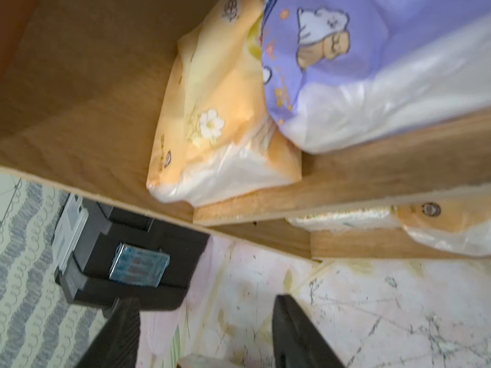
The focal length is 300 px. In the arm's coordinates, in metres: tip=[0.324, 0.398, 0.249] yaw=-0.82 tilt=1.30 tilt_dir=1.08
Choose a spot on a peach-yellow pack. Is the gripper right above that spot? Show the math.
Peach-yellow pack: at (222, 153)
Where the gripper would land: (455, 363)
Error right in the image ≈ 0.001 m
Error up in the image ≈ 0.064 m
Image right, in the arm's axes = (cos(yaw), sin(yaw)) = (cos(-0.82), sin(-0.82)) = (0.682, -0.731)
Image up, in the arm's axes = (-sin(yaw), cos(yaw)) = (0.731, 0.682)
Move = error right * image right + error up * image up = 0.001 * (0.682, -0.731) + 0.064 * (0.731, 0.682) = (0.047, 0.043) m
New position = tip + move = (0.324, 0.398) + (0.047, 0.043) = (0.371, 0.441) m
Distance to move = sqrt(0.047^2 + 0.043^2) = 0.064 m
Lined up (within 0.02 m)? 0.064 >= 0.02, so no
